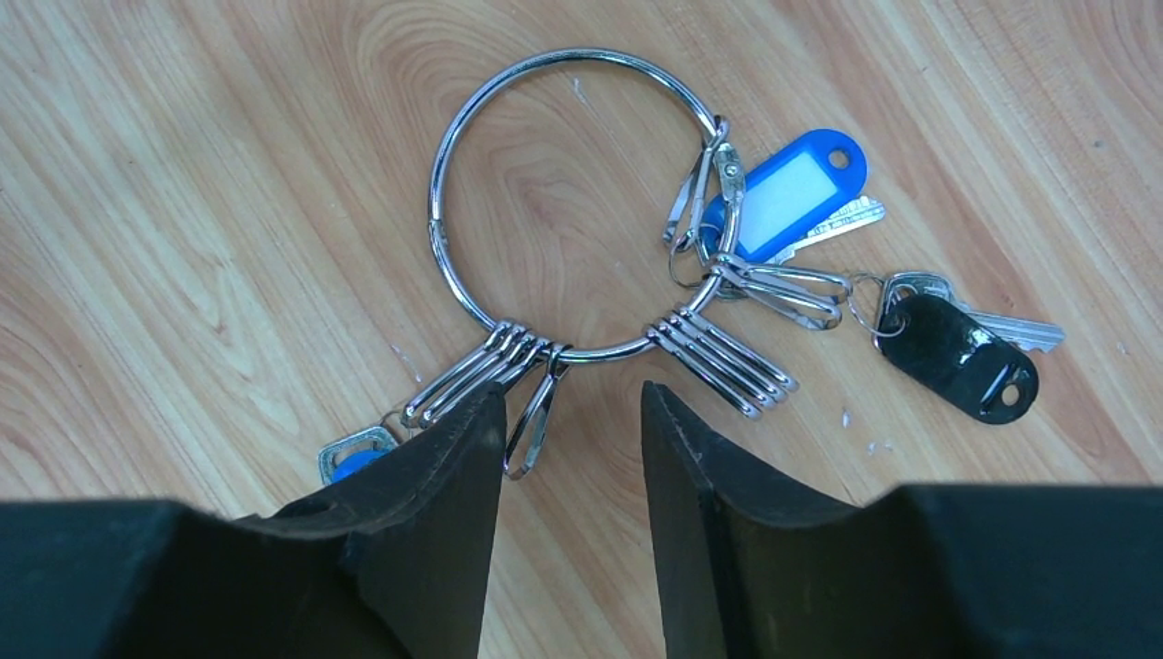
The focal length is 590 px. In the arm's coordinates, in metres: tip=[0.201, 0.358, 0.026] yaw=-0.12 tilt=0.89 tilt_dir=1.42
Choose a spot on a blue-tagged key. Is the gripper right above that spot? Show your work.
Blue-tagged key: pixel (789, 192)
Where the gripper would land: (553, 392)
Gap right in the image ≈ 0.064 m
Gap up in the image ≈ 0.053 m
Image right, in the arm's axes = (cos(yaw), sin(yaw)) = (cos(-0.12), sin(-0.12)) = (0.993, -0.120)
Image up, in the arm's axes = (-sin(yaw), cos(yaw)) = (0.120, 0.993)
Move = gap right × image right + gap up × image up = 0.064 × (0.993, -0.120) + 0.053 × (0.120, 0.993) = (0.070, 0.045) m
Target = tip + move = (0.201, 0.358) + (0.070, 0.045) = (0.271, 0.403) m
Length of the move = √(0.070² + 0.045²) = 0.083 m
Lined up (within 0.02 m)? 0.083 ≥ 0.02, so no
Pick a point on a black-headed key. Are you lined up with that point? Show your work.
Black-headed key: pixel (960, 360)
Where the gripper would land: (553, 392)
Gap right in the image ≈ 0.111 m
Gap up in the image ≈ 0.007 m
Image right, in the arm's axes = (cos(yaw), sin(yaw)) = (cos(-0.12), sin(-0.12)) = (0.993, -0.120)
Image up, in the arm's axes = (-sin(yaw), cos(yaw)) = (0.120, 0.993)
Move = gap right × image right + gap up × image up = 0.111 × (0.993, -0.120) + 0.007 × (0.120, 0.993) = (0.111, -0.006) m
Target = tip + move = (0.201, 0.358) + (0.111, -0.006) = (0.312, 0.352) m
Length of the move = √(0.111² + (-0.006)²) = 0.111 m
Lined up (within 0.02 m)? 0.111 ≥ 0.02, so no
